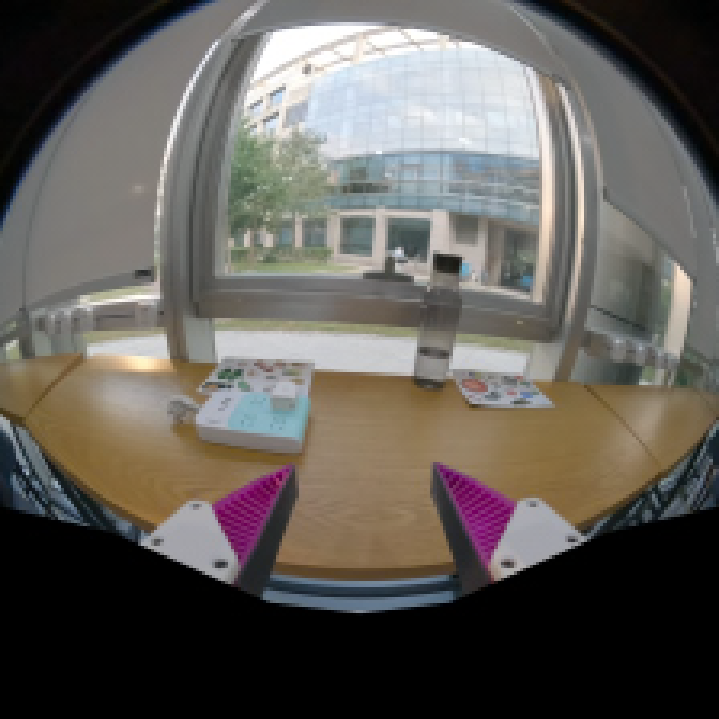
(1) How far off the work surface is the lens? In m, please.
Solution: ~0.254 m
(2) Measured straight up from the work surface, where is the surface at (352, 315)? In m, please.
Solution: ~0.096 m
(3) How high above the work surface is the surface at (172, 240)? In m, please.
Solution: ~0.276 m
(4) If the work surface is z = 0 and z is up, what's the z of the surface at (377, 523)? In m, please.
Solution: ~0.000 m
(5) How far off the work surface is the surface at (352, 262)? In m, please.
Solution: ~0.208 m
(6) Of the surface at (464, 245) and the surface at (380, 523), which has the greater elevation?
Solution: the surface at (464, 245)
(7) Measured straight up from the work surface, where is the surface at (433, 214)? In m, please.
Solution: ~0.338 m
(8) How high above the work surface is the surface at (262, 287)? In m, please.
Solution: ~0.150 m
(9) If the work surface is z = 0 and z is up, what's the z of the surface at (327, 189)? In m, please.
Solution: ~0.377 m
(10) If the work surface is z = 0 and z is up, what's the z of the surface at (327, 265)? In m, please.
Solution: ~0.199 m
